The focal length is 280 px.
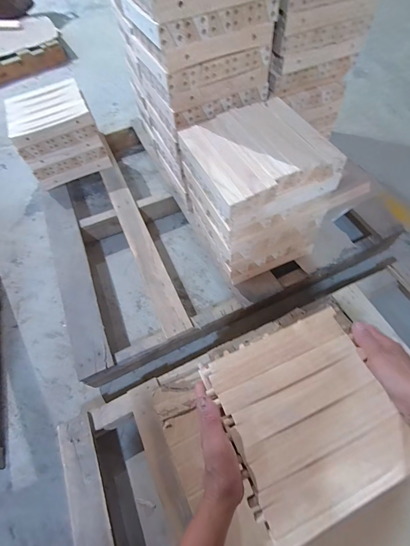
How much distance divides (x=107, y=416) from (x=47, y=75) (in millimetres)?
2065

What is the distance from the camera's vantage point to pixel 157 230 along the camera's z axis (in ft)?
3.323

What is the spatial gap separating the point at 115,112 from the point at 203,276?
1169 mm

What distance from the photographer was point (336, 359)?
469mm

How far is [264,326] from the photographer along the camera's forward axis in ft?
2.376

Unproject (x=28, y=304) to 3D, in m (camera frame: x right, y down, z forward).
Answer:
(-0.577, 0.103, 0.911)

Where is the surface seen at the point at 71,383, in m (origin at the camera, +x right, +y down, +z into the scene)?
(-0.370, 0.306, 0.770)

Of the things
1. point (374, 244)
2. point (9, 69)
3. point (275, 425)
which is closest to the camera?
point (275, 425)

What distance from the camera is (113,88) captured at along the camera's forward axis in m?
1.730

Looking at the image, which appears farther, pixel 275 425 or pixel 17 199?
pixel 17 199

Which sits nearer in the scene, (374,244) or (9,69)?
(374,244)

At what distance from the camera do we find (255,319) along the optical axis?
81.5 cm

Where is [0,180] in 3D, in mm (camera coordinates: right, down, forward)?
(-881, -398, 1201)

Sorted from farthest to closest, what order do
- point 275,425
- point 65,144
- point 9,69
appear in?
point 9,69 > point 65,144 > point 275,425

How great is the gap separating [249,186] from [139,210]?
506mm

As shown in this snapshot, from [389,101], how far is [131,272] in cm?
155.4

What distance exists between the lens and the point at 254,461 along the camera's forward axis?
0.407 m

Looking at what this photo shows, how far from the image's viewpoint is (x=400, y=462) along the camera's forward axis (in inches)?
15.61

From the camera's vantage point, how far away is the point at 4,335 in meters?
0.869

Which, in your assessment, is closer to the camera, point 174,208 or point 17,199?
point 174,208

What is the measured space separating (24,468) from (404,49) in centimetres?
268.2

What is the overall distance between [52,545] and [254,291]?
2.416 ft

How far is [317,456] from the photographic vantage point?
0.406 meters
